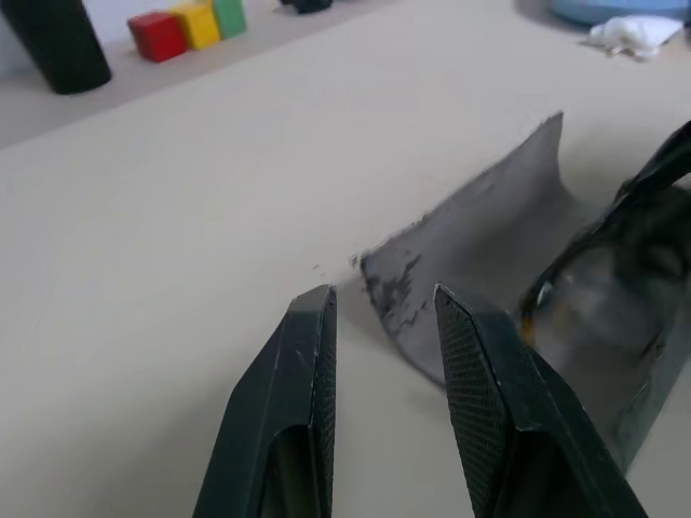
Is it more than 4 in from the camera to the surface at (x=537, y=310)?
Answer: yes
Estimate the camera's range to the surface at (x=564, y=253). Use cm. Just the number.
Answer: 19.8
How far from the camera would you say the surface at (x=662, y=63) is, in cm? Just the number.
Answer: 34.4
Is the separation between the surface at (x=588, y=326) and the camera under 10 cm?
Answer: no
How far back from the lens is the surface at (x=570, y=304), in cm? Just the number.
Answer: 18.0
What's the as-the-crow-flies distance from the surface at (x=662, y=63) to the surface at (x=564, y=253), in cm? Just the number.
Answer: 26.7
